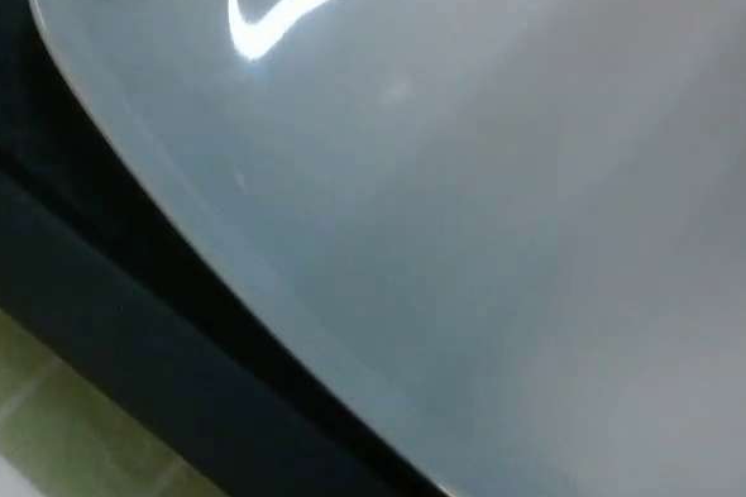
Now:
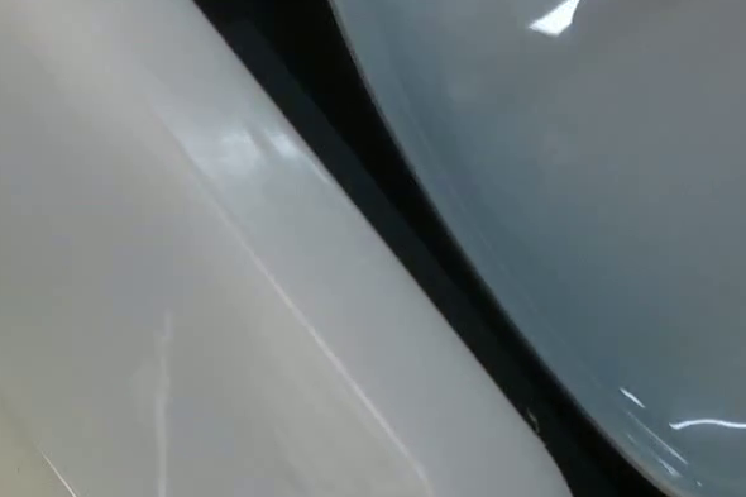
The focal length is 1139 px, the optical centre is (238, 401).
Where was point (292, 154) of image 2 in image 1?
out of view
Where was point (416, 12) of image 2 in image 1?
out of view
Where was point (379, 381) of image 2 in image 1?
out of view
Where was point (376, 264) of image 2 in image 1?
out of view
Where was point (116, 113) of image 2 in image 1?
out of view
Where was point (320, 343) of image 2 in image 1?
out of view
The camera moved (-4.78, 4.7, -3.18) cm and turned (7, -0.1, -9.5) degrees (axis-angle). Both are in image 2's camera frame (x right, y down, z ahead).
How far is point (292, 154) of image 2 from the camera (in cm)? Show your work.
In image 1: out of view, so can't triangulate
Estimated depth: about 16.7 cm
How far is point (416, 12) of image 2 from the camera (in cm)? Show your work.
In image 1: out of view, so can't triangulate
Estimated depth: about 34.4 cm
